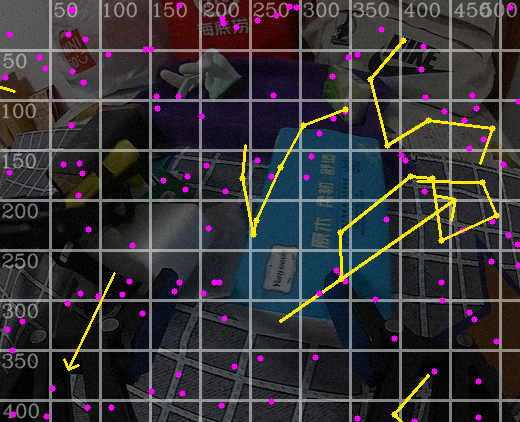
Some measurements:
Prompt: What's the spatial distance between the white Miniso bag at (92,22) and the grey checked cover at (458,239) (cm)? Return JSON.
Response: {"result_cm": 59.2}

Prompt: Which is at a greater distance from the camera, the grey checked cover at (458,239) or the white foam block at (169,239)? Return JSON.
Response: {"result": "grey checked cover"}

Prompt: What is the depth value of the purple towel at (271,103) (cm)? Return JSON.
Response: {"result_cm": 34.0}

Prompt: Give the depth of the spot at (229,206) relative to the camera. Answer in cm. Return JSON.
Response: {"result_cm": 23.7}

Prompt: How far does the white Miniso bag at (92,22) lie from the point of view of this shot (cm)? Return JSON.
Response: {"result_cm": 29.1}

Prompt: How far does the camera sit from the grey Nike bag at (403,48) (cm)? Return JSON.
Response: {"result_cm": 29.1}

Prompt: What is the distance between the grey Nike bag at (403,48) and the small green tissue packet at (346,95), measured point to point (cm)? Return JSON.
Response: {"result_cm": 15.1}

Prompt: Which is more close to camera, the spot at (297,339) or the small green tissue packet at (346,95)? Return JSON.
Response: {"result": "spot at (297,339)"}

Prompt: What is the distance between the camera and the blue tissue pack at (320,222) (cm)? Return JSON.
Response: {"result_cm": 14.9}

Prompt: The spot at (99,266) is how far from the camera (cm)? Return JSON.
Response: {"result_cm": 15.6}

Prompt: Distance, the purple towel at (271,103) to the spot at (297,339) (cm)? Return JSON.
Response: {"result_cm": 29.6}

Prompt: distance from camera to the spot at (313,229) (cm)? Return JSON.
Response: {"result_cm": 14.6}

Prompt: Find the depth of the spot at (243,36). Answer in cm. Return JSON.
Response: {"result_cm": 37.2}

